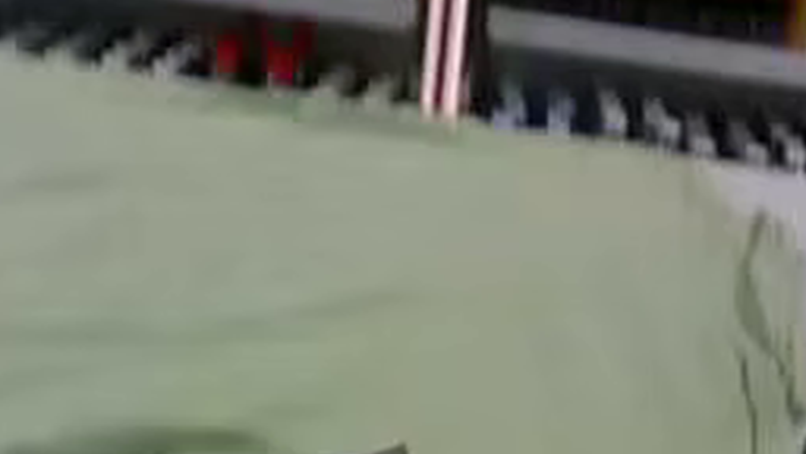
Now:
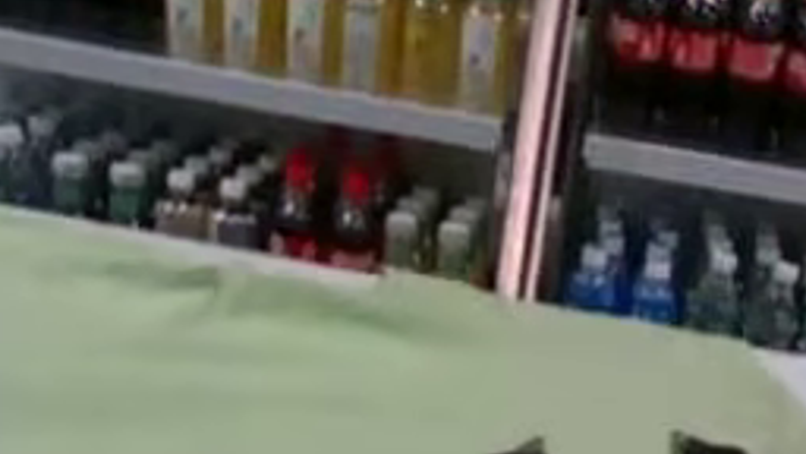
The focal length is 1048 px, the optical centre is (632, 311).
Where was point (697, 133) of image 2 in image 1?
[587, 7]
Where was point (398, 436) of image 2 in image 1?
[428, 194]
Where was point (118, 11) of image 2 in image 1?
out of view
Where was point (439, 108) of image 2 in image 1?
out of view
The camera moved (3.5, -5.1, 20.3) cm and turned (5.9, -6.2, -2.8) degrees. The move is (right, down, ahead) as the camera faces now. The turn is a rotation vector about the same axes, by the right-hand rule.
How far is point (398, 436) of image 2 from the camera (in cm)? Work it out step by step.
Match in image 1: (428, 194)
Lens distortion: small
With the camera's turn undone = (428, 194) rotated by (-5.9, 6.2, 2.8) degrees = (548, 297)
Shift in x = 548 - 398 = 150 px
Pixels from centre = 548 - 632 = -84 px
Depth = (focal length · move right - pixels from centre · move ahead) / shift = (1048 · 3.5 - (-84) · 20.3) / 150 = (3668 - (-1705.2)) / 150 = 5373.2 / 150 = 35.8 cm
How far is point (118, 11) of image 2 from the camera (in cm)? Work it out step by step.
Match in image 1: out of view, so can't triangulate
Depth by eye ≈ 127.9 cm
